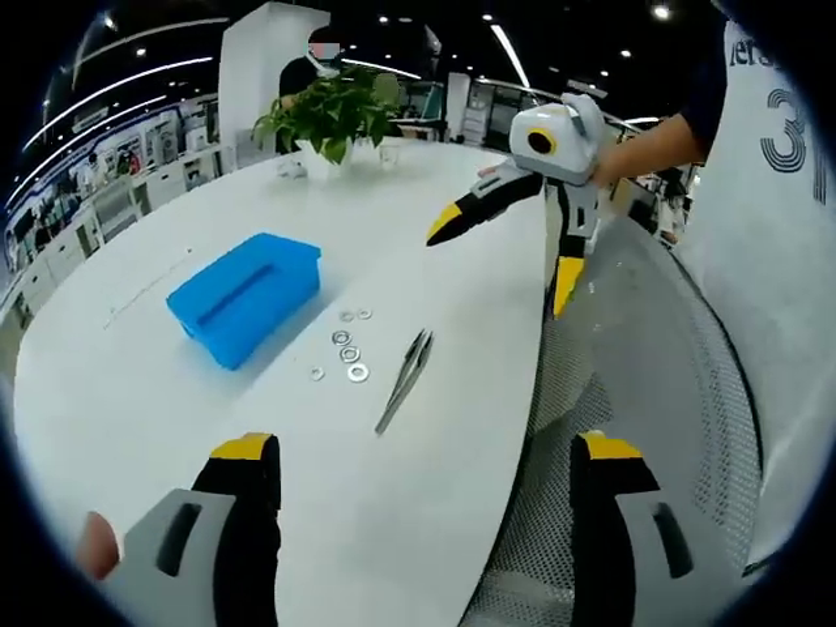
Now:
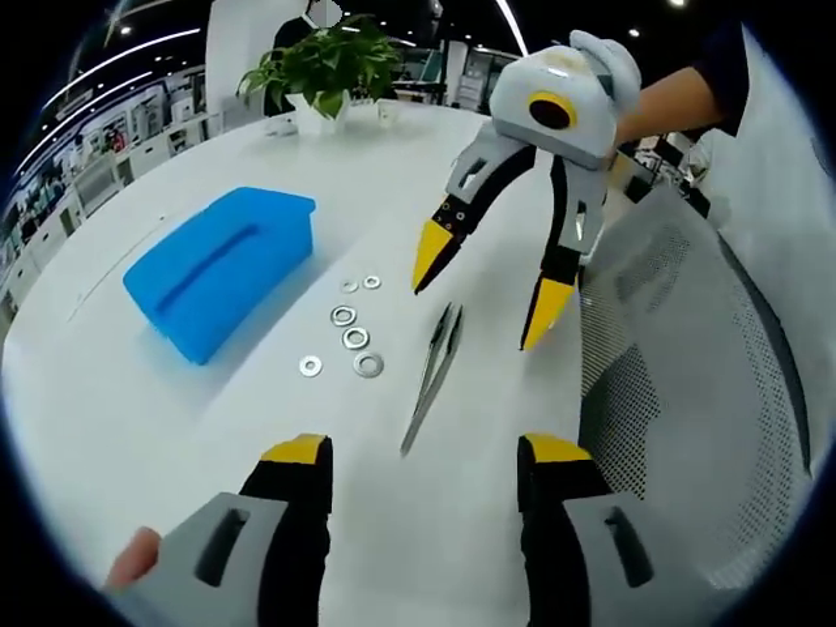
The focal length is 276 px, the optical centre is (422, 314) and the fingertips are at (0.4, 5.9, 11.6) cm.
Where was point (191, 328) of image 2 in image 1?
[226, 341]
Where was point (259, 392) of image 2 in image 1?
[277, 390]
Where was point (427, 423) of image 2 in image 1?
[398, 417]
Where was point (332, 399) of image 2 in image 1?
[330, 397]
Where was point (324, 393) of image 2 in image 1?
[325, 393]
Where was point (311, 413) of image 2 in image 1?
[314, 408]
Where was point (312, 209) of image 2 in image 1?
[319, 256]
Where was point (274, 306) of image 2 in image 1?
[290, 329]
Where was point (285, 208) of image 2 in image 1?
[296, 254]
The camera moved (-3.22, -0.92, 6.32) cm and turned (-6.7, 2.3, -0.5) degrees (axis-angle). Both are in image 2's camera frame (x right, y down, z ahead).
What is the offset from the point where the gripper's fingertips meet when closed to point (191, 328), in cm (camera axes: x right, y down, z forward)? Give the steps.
Same point in image 1: (226, 341)
Lens distortion: too large to triangulate
Estimated depth ~ 13.3 cm
Right of the camera ~ -15.1 cm
Down from the camera ~ 0.9 cm
From the fingertips = (right, down, depth) - fingertips = (-15.1, 0.9, 13.3) - (0.4, 5.9, 11.6) = (-15.5, -5.0, 1.7) cm
Between the fingers? no
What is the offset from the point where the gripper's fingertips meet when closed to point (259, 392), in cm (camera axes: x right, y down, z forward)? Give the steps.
Same point in image 1: (277, 390)
Lens distortion: noticeable, but triangulation still works here
Corrected for the turn = (277, 390) rotated by (6.7, -2.3, 0.5) degrees = (266, 356)
Shift in y = 356 - 392 = -36 px
Pixels from centre = 356 - 314 = 42 px
Depth = (focal length * move down - pixels from centre * move ahead) / shift = (276 * (-0.92) - 42 * 6.32) / (-36) = (-253.92 - 265.44) / (-36) = -519.36 / (-36) = 14.4 cm
Right of the camera ~ -10.1 cm
Down from the camera ~ 4.8 cm
From the fingertips = (right, down, depth) - fingertips = (-10.1, 4.8, 14.4) - (0.4, 5.9, 11.6) = (-10.5, -1.1, 2.8) cm
Between the fingers? no
